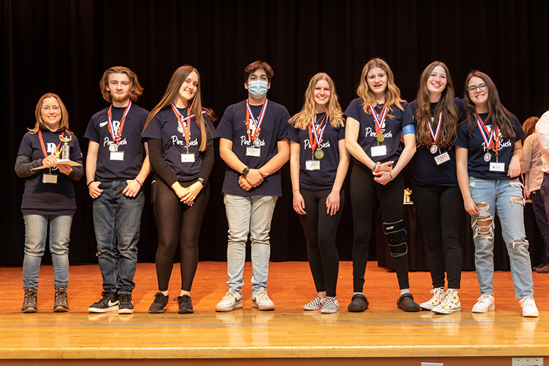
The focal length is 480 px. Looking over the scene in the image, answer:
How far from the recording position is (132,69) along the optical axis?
609 cm

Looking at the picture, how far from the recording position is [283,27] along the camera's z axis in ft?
20.4

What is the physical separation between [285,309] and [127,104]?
5.81 feet

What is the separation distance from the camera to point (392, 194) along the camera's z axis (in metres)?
3.10

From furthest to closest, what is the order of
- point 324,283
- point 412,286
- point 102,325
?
1. point 412,286
2. point 324,283
3. point 102,325

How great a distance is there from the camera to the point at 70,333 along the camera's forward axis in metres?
2.63

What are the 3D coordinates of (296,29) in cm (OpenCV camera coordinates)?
(29, -201, 630)

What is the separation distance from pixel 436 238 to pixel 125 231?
2.05m

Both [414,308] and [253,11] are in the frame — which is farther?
[253,11]

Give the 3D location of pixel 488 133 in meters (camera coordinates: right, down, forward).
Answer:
(1.36, -0.31, 3.06)

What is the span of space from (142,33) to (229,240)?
392 cm

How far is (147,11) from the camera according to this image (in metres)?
6.15

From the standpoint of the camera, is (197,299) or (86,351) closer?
(86,351)

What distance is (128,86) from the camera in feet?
10.8

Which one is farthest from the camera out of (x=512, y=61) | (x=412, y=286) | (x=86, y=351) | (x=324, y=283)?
(x=512, y=61)

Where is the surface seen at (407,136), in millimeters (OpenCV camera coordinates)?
(848, -294, 3072)

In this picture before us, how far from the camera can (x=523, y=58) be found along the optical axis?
6.09m

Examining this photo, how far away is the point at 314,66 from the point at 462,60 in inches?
75.2

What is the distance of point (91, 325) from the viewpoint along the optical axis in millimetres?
2785

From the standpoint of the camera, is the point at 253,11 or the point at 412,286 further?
the point at 253,11

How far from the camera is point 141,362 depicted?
2354 mm

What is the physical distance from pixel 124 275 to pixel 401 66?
4.55 meters

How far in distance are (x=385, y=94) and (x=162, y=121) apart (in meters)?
1.49
